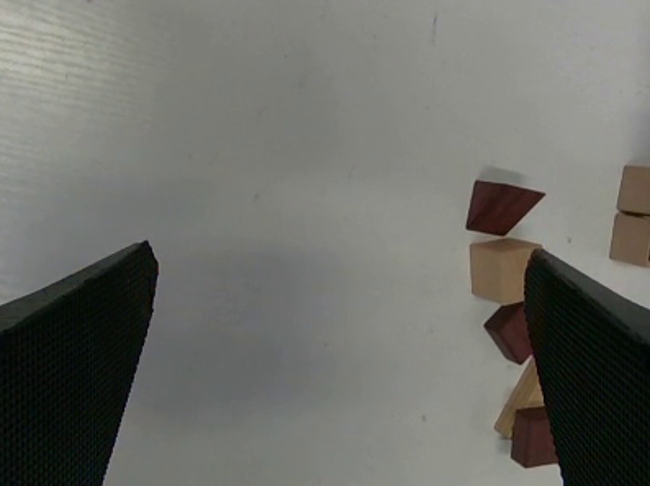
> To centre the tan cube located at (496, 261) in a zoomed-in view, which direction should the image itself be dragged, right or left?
left
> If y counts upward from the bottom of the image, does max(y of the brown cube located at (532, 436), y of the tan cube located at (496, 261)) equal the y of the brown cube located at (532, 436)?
no
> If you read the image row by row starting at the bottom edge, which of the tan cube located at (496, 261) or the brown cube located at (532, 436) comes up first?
the brown cube
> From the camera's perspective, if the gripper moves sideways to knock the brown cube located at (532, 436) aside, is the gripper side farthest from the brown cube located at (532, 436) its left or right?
left
